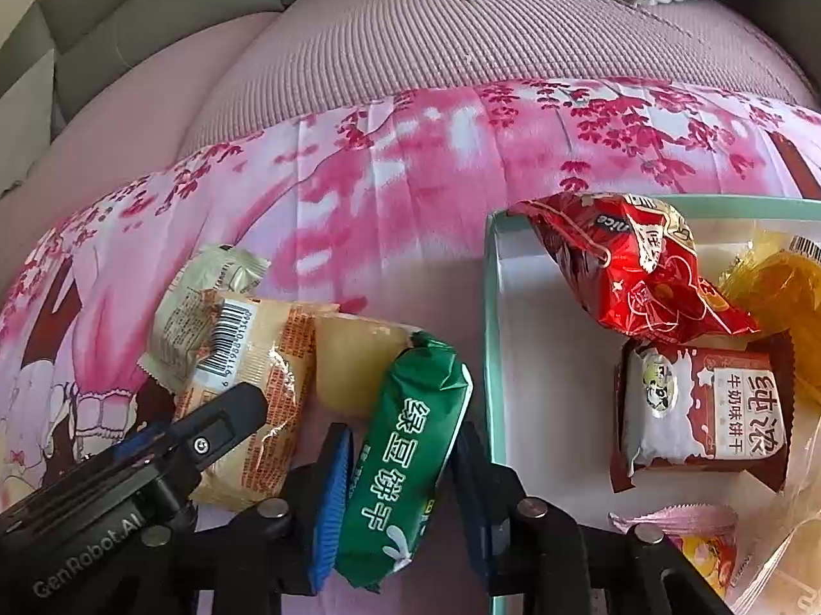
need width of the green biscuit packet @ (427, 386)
0.9 inches.
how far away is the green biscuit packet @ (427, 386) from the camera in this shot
4.3 inches.
